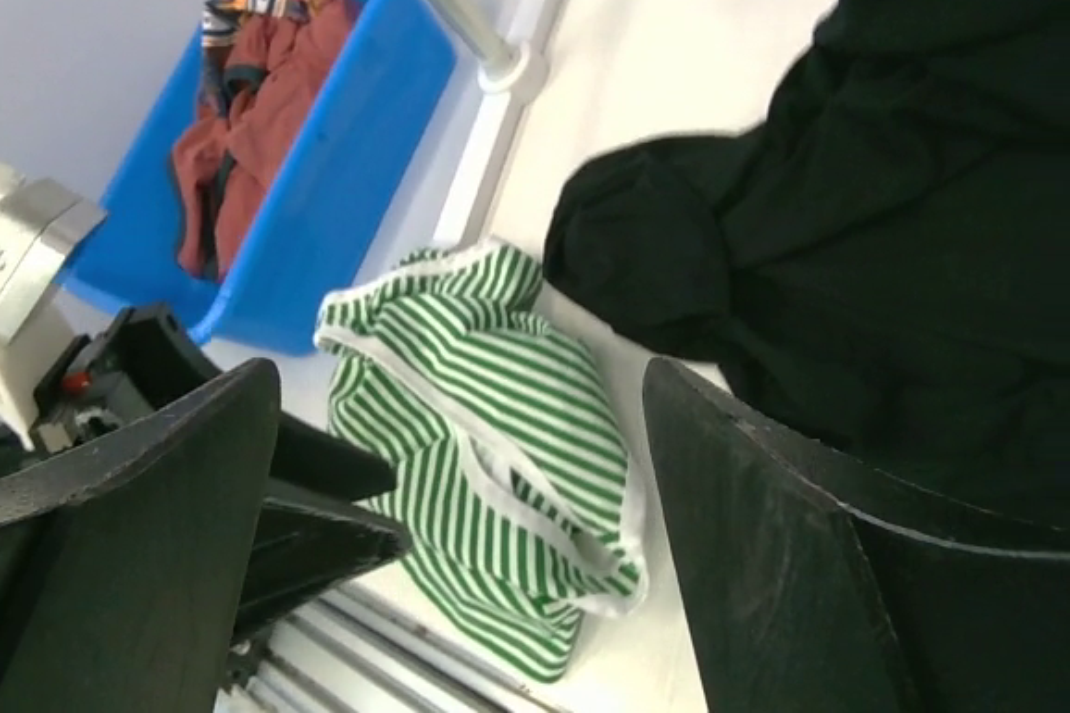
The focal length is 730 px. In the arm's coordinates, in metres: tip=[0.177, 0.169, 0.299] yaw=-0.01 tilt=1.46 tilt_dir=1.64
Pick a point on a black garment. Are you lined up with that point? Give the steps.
Black garment: at (861, 254)
Going straight down, the gripper lands at: (803, 578)
Offset right in the picture ≈ 0.071 m
Offset up in the picture ≈ 0.146 m
Picture right, in the arm's axes = (cos(yaw), sin(yaw)) = (cos(-0.01), sin(-0.01)) = (1.000, -0.010)
Picture up, in the arm's axes = (-sin(yaw), cos(yaw)) = (0.010, 1.000)
Move = offset right * picture right + offset up * picture up = 0.071 * (1.000, -0.010) + 0.146 * (0.010, 1.000) = (0.072, 0.145) m
Goal = tip + move = (0.177, 0.169) + (0.072, 0.145) = (0.249, 0.314) m
Distance to move = sqrt(0.072^2 + 0.145^2) = 0.162 m
Lined up (within 0.02 m)? 0.162 >= 0.02, so no
